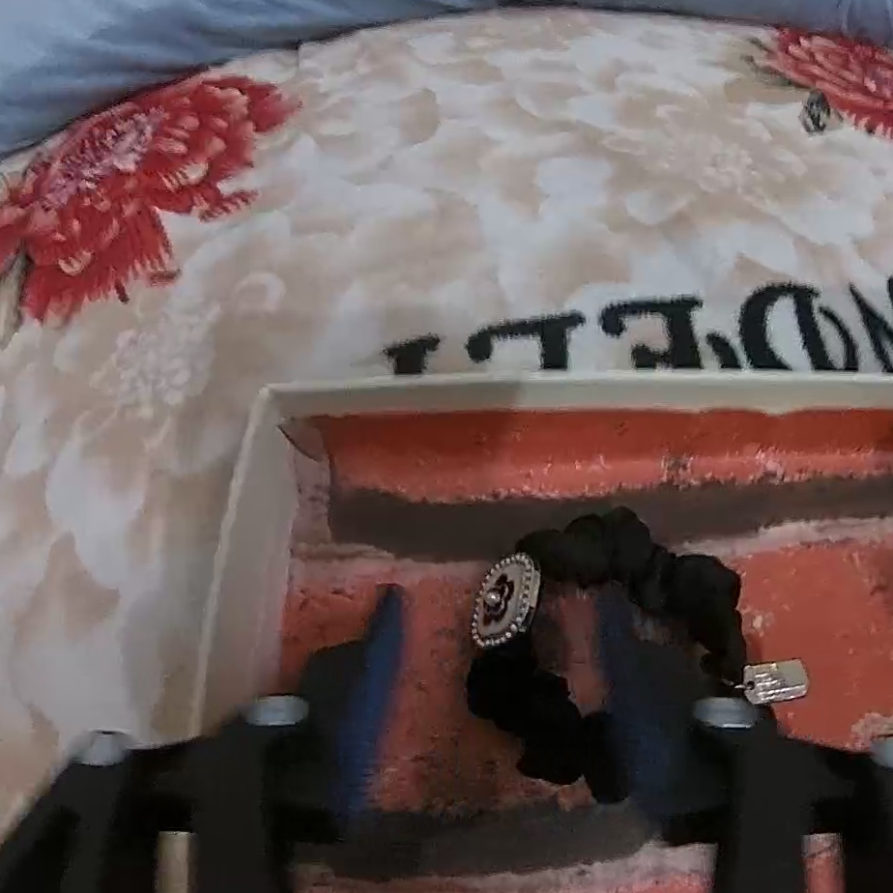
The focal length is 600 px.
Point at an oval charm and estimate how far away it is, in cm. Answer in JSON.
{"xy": [506, 600], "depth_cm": 12.8}
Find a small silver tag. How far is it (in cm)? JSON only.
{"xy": [773, 681], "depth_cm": 11.6}
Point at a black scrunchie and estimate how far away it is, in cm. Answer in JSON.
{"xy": [652, 571], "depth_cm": 13.3}
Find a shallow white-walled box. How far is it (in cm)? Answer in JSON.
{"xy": [247, 534], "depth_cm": 12.6}
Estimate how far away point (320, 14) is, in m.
0.336
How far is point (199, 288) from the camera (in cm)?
21.2
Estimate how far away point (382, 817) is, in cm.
11.5
